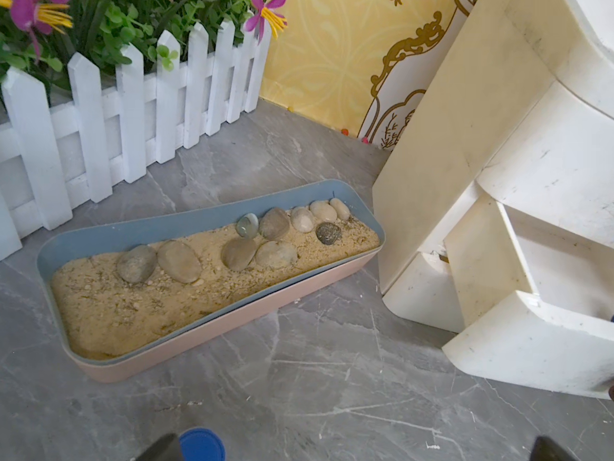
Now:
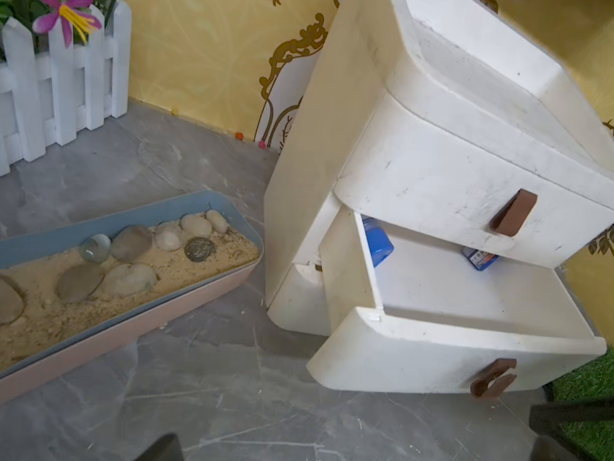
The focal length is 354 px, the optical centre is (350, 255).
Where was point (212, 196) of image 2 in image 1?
[337, 185]
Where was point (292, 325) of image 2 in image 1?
[406, 313]
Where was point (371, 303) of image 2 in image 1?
[527, 289]
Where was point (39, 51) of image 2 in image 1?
[210, 52]
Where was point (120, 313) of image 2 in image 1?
[273, 283]
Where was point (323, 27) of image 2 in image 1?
[440, 25]
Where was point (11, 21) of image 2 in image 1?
[197, 25]
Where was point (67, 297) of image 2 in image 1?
[233, 266]
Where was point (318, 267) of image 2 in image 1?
[442, 256]
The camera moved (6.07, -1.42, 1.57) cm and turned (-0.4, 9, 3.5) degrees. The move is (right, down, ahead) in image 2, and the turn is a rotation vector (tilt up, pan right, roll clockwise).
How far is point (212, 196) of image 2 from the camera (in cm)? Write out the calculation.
In image 1: (337, 185)
Lens distortion: small
With the camera's turn undone = (337, 185) rotated by (0.4, -9, -3.5) degrees = (276, 184)
Parallax in x = 276 − 212 = 64 px
Pixels from centre = 276 − 350 = -74 px
Depth = (focal length × move right − pixels from centre × move ahead) ÷ parallax = (354 × 6.07 − (-74) × 1.57) ÷ 64 = (2148.78 − (-116.18)) ÷ 64 = 2264.96 ÷ 64 = 35.4 cm
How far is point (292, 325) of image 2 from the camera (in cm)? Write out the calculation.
In image 1: (406, 313)
Lens distortion: small
With the camera's turn undone = (406, 313) rotated by (0.4, -9, -3.5) degrees = (353, 308)
Parallax in x = 353 − 292 = 61 px
Pixels from centre = 353 − 350 = 3 px
Depth = (focal length × move right − pixels from centre × move ahead) ÷ parallax = (354 × 6.07 − 3 × 1.57) ÷ 61 = (2148.78 − 4.71) ÷ 61 = 2144.07 ÷ 61 = 35.1 cm
